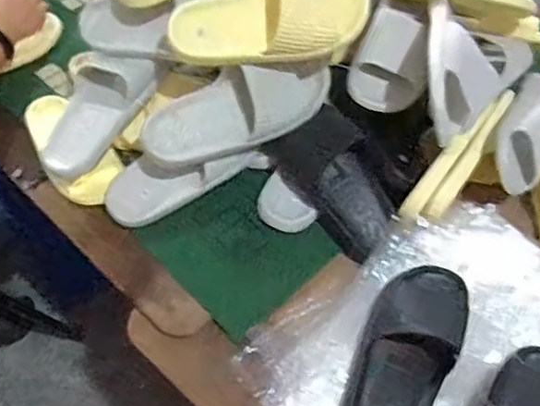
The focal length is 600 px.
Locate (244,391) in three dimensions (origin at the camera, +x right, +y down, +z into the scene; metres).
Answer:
(-0.032, 0.233, 0.728)

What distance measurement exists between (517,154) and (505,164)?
1.9 centimetres

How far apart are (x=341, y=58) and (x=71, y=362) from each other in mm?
896

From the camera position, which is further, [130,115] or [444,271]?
[130,115]

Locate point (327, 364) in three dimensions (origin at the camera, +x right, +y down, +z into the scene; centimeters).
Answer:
(6.8, 19.5, 71.3)

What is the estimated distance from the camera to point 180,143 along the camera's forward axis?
81.1 cm

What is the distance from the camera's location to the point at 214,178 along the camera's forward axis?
85.8 cm

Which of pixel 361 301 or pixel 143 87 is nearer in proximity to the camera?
pixel 361 301

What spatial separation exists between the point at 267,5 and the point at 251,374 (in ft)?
1.533

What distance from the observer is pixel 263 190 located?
0.869m

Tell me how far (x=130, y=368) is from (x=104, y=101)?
27.16 inches

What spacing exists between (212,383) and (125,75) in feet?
1.418

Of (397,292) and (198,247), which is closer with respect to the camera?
(397,292)

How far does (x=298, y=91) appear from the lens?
0.823m

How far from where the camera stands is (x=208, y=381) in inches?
28.91

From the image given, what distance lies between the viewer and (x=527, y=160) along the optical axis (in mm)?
820

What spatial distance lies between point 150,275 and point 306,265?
211mm

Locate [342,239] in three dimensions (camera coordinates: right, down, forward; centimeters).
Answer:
(10.0, 5.1, 83.4)

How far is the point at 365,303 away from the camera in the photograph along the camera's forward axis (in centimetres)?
75.4

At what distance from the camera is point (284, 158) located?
0.877 m

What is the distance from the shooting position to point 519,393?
0.674 metres
